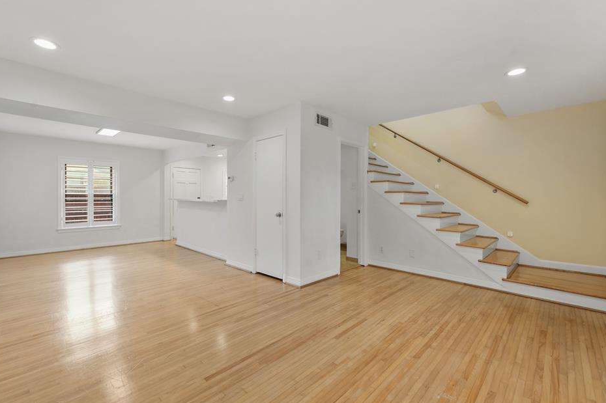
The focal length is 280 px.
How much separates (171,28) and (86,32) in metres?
0.72

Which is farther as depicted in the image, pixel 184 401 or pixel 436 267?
pixel 436 267

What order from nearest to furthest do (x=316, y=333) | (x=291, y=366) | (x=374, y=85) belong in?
1. (x=291, y=366)
2. (x=316, y=333)
3. (x=374, y=85)

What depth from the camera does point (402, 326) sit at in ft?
9.22

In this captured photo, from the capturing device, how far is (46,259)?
18.2 ft

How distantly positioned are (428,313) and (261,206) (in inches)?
107

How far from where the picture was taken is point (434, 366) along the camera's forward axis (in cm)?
215

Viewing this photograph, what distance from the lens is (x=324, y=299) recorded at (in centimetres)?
350

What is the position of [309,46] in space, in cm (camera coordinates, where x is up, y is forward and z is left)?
(137, 246, -5)

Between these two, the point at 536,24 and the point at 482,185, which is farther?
the point at 482,185

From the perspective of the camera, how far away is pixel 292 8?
1.96 meters

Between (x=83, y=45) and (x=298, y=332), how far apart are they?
323 centimetres

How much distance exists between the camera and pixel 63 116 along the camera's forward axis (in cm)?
311

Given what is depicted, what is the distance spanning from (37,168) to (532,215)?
32.1 feet

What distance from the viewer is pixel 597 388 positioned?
6.40 ft

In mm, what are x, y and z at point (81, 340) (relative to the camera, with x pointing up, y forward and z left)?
(-1252, 2449, 1999)

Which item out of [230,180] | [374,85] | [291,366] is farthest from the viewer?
[230,180]

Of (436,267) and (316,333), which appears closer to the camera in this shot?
(316,333)

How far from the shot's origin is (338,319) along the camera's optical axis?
294cm

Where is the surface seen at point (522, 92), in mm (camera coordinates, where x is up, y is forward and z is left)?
(1392, 3622, -2788)

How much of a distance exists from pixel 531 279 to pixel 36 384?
5.32 meters

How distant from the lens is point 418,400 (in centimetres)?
180

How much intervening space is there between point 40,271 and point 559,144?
344 inches
